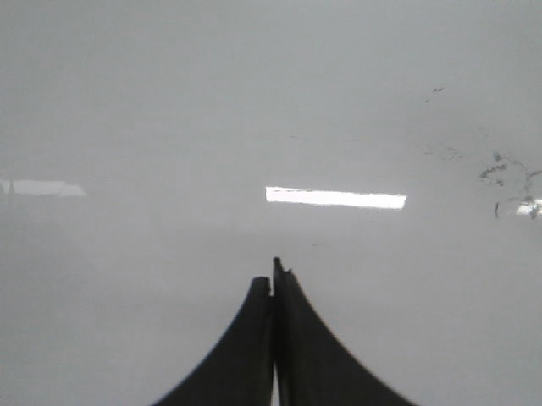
[request] Does the whiteboard at [170, 101] fall at a range of less than 9 inches from the camera? Write 1 for yes and 0 for no.
[reply] 0
[request] the depth at the spot at pixel [85, 101]? In inches, please. Just the number.
[reply] 16
[request] Please report the distance between the lens and the spot at pixel [378, 295]. In inches, please. Just the number.
[reply] 14
[request] At what distance from the camera does the spot at pixel [425, 40] appear? In inches, please. Just the number.
[reply] 15
[request] Depth estimate for the spot at pixel [528, 96], please. In inches, please. Just the number.
[reply] 15
[request] How far is the spot at pixel [522, 360] from me, looking through this camera? In inches, please. Just the number.
[reply] 14
[request] What depth does the camera see the spot at pixel [266, 101] at? In inches, please. Just the number.
[reply] 15
